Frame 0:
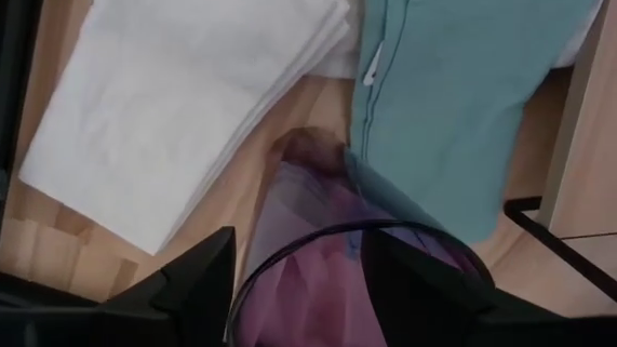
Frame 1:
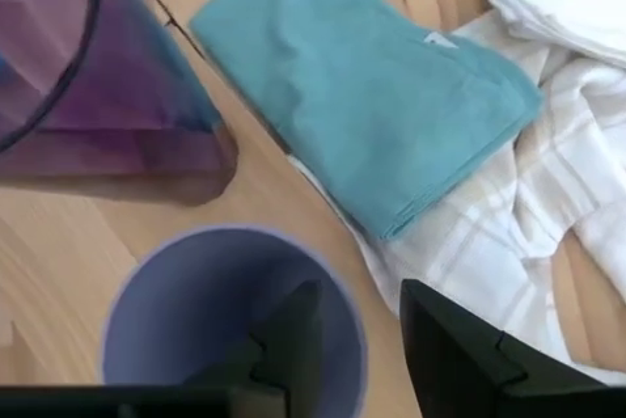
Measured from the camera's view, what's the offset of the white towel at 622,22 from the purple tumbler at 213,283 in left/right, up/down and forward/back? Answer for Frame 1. Right: 0.215 m / up: 0.139 m / forward: 0.084 m
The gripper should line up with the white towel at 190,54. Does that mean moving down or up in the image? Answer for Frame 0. Up
